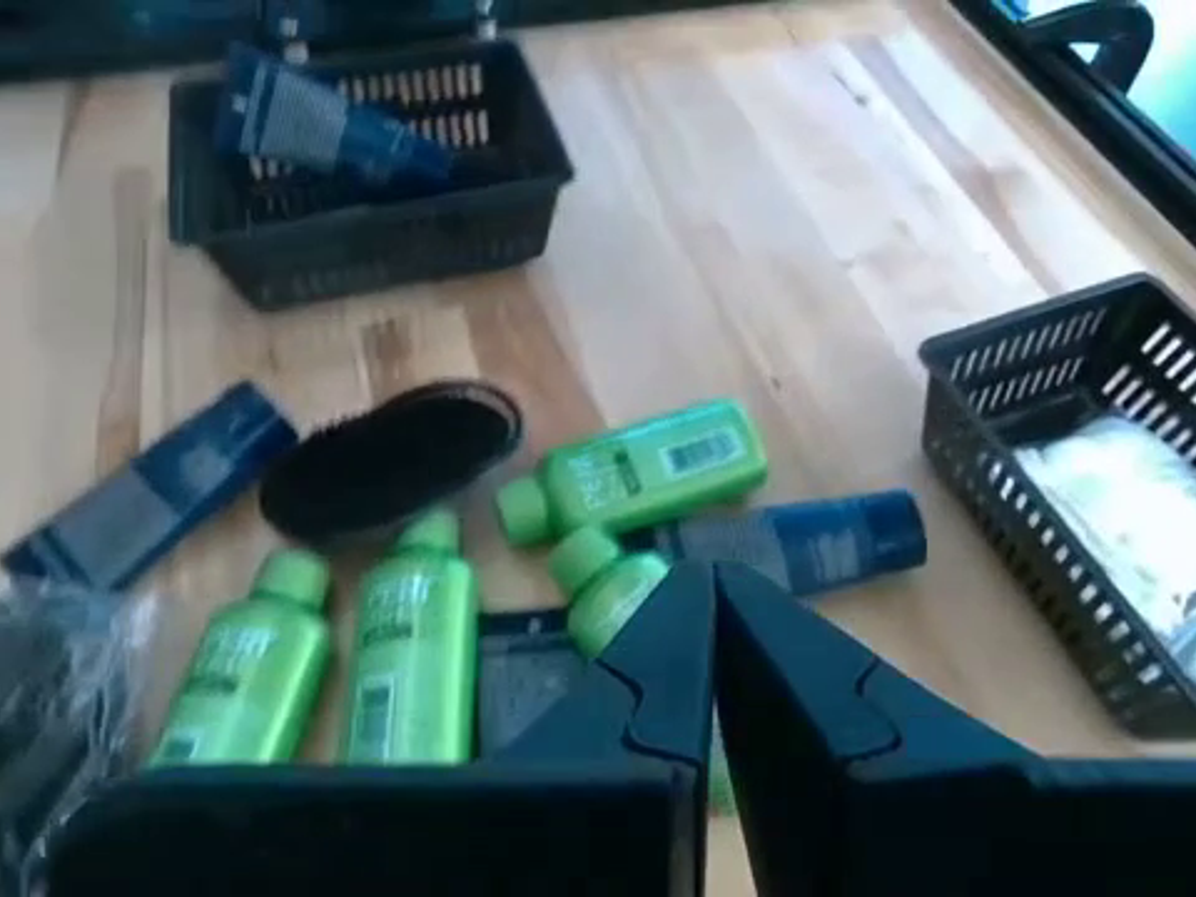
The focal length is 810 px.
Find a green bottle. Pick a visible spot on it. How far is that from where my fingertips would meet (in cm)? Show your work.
Where the fingertips would meet: at (722, 586), depth ~ 10.9 cm
Green bottle: at (247, 693), depth ~ 23.2 cm
Forward = object depth - fingertip depth = 23.2 - 10.9 = 12.3 cm
Right of the fingertips ~ -12.5 cm
Down from the fingertips ~ 5.2 cm
Total distance = sqrt(forward**2 + right**2 + down**2) = sqrt(12.3**2 + (-12.5)**2 + 5.2**2) = 18.3 cm
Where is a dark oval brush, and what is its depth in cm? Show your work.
Pixel: (392, 459)
Opposite edges: (266, 513), (516, 408)
Apparent span = sqrt((516 - 266)**2 + (513 - 408)**2) = 271 px
Physical span ~ 9.6 cm
Depth = focal length * physical span / apparent span = 810 * 9.6 / 271 = 28.7 cm
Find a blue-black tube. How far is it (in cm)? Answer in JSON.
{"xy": [830, 544], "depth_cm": 27.3}
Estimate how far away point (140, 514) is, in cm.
27.2
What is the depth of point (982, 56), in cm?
49.8
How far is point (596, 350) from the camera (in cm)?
34.5
